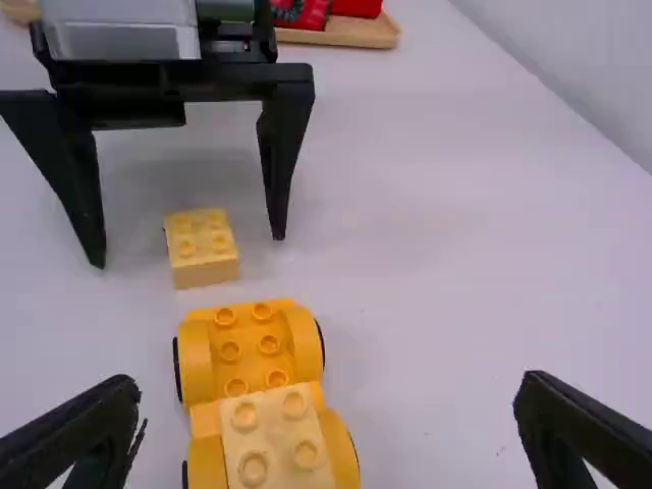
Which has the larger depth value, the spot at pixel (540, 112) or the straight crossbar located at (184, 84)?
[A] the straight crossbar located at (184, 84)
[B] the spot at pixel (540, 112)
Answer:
B
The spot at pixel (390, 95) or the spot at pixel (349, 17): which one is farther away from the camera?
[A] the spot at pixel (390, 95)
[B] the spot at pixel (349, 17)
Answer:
B
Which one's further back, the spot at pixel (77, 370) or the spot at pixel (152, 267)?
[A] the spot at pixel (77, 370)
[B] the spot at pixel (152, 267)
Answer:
B
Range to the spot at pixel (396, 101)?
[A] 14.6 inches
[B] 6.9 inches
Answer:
A
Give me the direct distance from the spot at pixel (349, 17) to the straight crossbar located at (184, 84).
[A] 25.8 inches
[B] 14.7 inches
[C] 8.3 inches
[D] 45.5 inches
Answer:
B
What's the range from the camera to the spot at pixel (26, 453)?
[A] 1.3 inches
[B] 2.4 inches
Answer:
B
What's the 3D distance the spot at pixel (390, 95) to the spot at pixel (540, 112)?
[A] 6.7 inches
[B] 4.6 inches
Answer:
A
